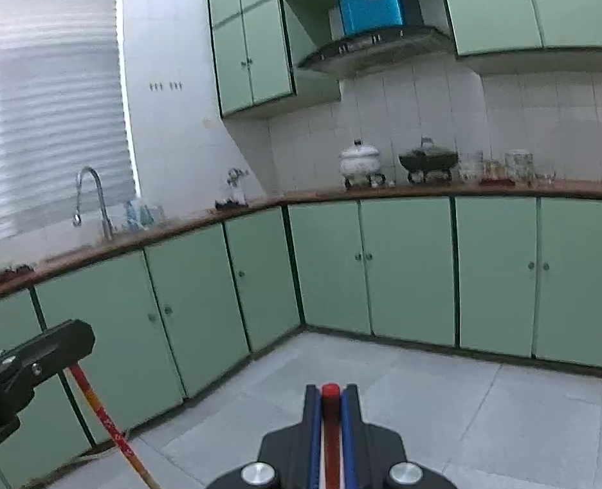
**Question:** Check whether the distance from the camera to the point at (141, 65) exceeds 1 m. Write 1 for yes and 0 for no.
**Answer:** 1

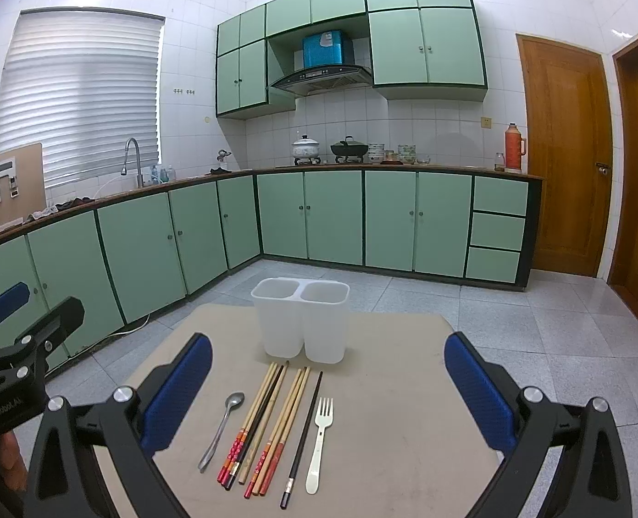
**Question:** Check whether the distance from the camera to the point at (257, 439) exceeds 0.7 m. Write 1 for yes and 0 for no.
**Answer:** 0

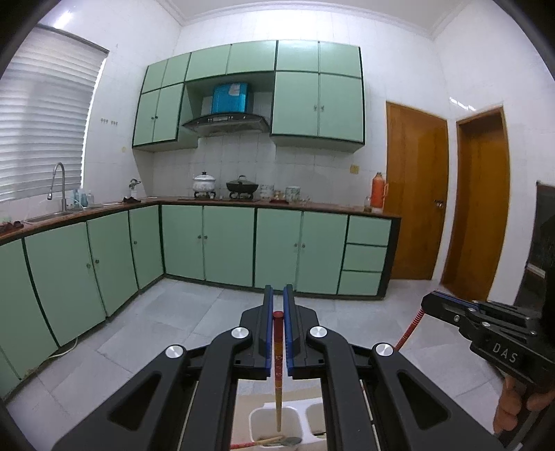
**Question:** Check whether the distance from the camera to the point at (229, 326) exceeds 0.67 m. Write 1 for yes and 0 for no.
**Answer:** 1

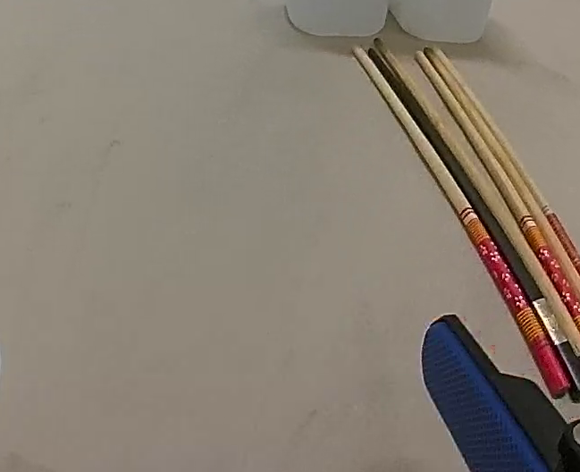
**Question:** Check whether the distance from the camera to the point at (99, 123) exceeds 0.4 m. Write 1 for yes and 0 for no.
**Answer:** 0

